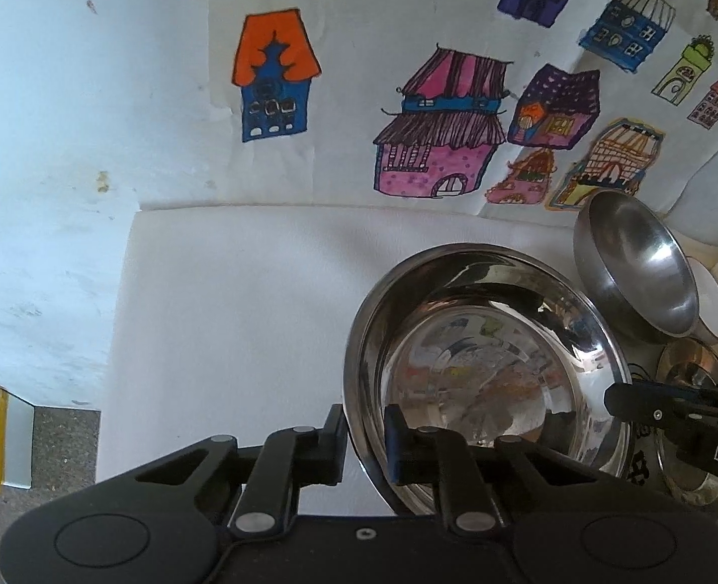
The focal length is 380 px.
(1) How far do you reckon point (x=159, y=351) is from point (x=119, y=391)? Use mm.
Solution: About 33 millimetres
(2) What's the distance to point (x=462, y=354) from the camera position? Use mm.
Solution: About 181 millimetres
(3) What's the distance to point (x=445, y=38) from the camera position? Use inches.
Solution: About 6.0 inches
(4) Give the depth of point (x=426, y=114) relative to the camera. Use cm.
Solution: About 19.6 centimetres
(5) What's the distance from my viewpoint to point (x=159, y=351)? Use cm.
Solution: About 18.6 centimetres
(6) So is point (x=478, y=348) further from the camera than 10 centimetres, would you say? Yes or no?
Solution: Yes
